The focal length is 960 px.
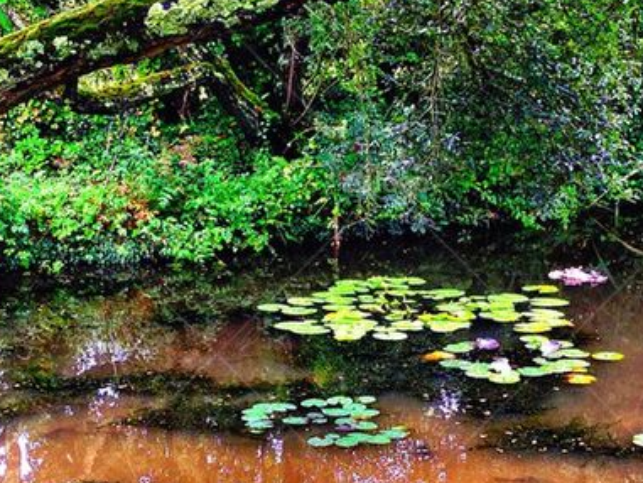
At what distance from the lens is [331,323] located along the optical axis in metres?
8.09

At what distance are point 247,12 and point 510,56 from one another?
2319 millimetres

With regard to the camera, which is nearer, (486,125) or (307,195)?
(486,125)

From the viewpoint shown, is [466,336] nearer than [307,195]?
Yes

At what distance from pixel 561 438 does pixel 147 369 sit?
10.2 ft

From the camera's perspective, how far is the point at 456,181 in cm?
1064

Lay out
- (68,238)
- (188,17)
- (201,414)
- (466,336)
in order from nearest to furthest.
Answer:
(188,17) < (201,414) < (466,336) < (68,238)

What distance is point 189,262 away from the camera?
33.1 feet

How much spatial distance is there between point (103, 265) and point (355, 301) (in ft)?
9.15

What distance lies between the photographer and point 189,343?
782 centimetres

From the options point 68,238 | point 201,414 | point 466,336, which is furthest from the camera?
point 68,238

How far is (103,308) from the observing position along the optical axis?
8757 mm

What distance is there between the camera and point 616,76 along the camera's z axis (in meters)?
5.48

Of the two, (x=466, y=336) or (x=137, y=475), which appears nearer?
(x=137, y=475)

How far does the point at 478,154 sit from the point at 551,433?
210 centimetres

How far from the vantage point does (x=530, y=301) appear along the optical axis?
351 inches

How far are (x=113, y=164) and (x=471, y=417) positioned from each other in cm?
603

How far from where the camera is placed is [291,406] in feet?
21.1

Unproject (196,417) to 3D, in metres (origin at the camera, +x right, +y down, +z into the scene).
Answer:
(-0.81, 1.15, 6.32)

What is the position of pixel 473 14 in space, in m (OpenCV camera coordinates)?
(0.76, -1.13, 4.77)

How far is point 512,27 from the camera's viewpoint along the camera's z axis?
483 cm

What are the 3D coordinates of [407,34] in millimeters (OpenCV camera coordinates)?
(473, -1133, 5247)

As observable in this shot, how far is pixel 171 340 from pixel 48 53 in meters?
4.81
